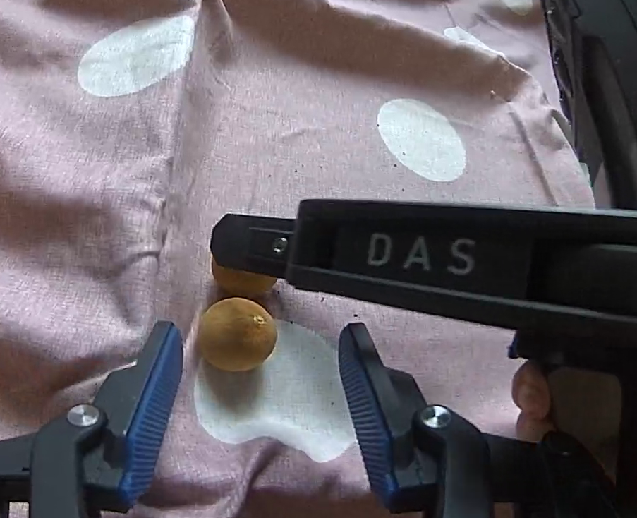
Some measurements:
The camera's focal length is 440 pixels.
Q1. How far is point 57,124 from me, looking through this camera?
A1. The camera is 15.7 centimeters from point 57,124.

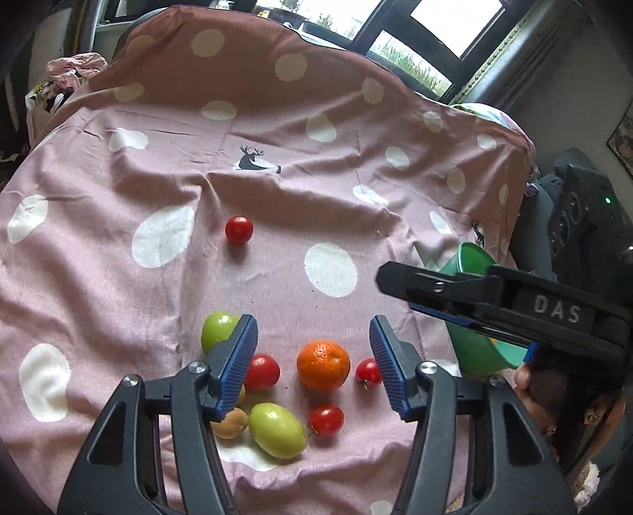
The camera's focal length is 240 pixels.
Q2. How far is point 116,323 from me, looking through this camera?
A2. The camera is 12.1 centimeters from point 116,323.

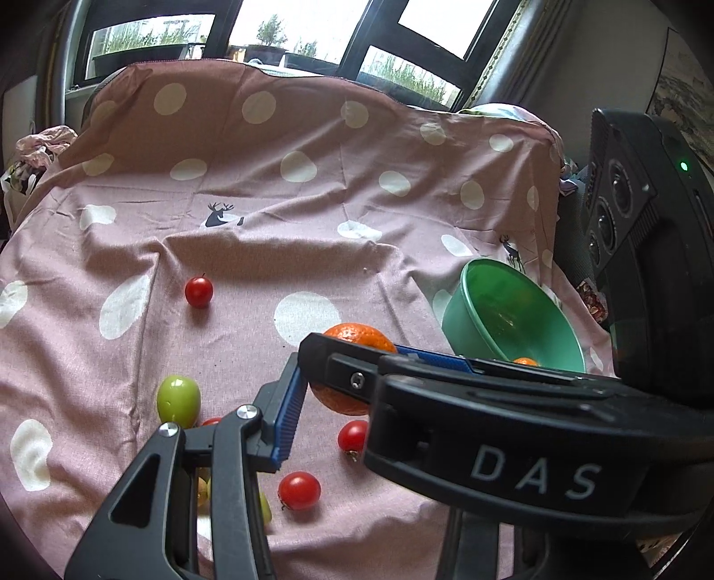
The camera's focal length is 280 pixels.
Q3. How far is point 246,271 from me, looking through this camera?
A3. The camera is 26.4 centimeters from point 246,271.

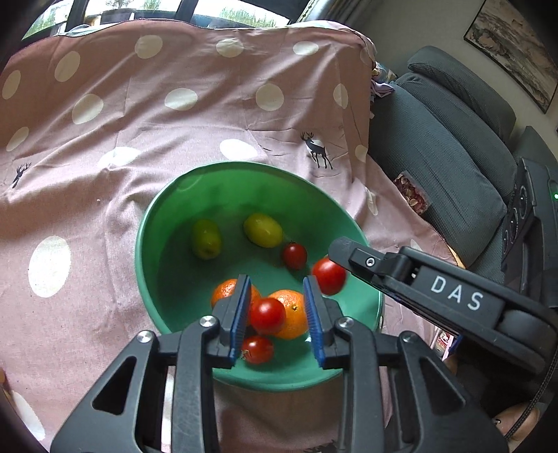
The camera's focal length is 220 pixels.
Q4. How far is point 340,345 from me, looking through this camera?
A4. The camera is 6.9 centimeters from point 340,345.

